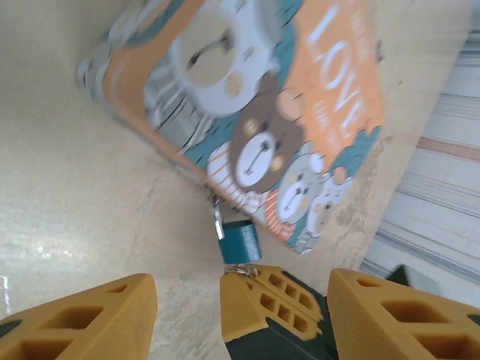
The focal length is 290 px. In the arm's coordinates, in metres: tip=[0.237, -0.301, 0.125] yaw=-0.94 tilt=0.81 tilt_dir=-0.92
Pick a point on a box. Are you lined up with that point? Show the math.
Box: pixel (256, 93)
Spot straight below the gripper: (99, 183)
Error right in the image: about 0.047 m
Error up in the image: about 0.051 m
Image right, in the arm's axes = (cos(yaw), sin(yaw)) = (cos(-0.94), sin(-0.94)) = (0.590, -0.808)
Image up, in the arm's axes = (-sin(yaw), cos(yaw)) = (0.808, 0.590)
Move = error right * image right + error up * image up = 0.047 * (0.590, -0.808) + 0.051 * (0.808, 0.590) = (0.069, -0.008) m
New position = tip + move = (0.237, -0.301) + (0.069, -0.008) = (0.306, -0.309) m
Distance to move = sqrt(0.069^2 + (-0.008)^2) = 0.069 m
Lined up (within 0.02 m)? 0.069 >= 0.02, so no
